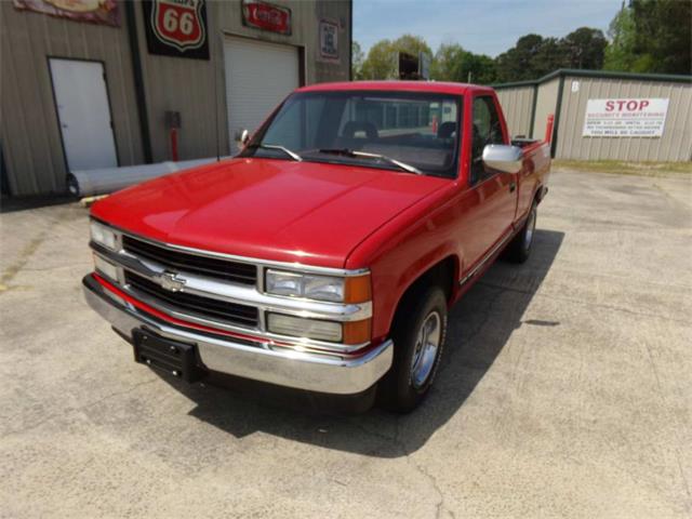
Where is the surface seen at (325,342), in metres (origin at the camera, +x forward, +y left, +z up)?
(2.23, 0.09, -0.37)

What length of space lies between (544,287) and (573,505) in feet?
10.1

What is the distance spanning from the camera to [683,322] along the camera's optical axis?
431 centimetres

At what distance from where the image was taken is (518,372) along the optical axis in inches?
135

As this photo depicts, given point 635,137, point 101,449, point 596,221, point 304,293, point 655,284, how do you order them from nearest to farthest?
point 304,293, point 101,449, point 655,284, point 596,221, point 635,137

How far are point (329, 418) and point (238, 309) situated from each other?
3.20 ft

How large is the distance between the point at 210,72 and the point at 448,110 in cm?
931

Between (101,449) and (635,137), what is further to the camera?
(635,137)

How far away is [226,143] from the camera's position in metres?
12.1

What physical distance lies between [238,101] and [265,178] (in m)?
10.3

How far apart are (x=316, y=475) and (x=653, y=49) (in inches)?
1431

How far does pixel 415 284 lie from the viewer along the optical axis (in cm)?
282

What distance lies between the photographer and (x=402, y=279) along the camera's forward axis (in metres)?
2.44

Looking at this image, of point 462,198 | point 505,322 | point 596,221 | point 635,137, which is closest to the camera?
point 462,198

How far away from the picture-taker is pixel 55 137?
8.70 meters

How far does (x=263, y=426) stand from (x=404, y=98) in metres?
2.49

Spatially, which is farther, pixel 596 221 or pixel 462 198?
pixel 596 221

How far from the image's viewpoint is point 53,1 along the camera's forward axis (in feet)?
27.2

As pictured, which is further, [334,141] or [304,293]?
[334,141]

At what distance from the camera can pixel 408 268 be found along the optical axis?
8.10 feet

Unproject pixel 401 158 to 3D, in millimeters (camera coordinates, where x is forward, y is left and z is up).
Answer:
(3326, -376, 683)

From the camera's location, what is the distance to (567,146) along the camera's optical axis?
51.9 ft

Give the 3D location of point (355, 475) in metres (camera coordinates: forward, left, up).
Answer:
(2.45, -0.05, -1.07)
